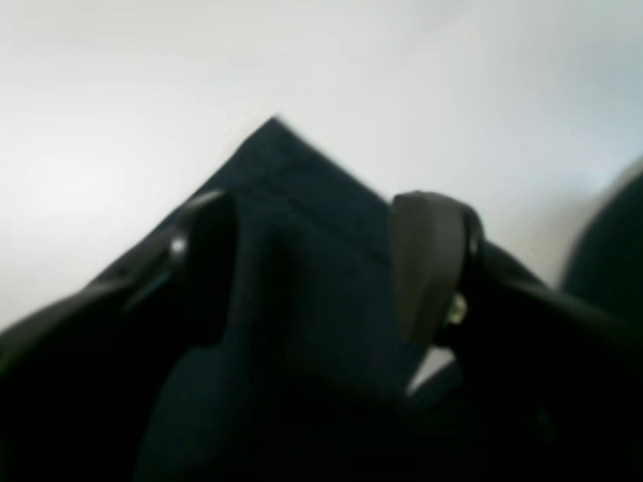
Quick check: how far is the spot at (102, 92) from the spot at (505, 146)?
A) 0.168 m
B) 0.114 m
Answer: A)
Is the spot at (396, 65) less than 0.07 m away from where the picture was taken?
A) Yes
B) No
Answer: B)
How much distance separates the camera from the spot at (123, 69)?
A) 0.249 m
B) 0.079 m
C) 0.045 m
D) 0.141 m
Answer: D)
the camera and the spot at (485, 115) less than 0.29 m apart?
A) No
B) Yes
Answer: B)
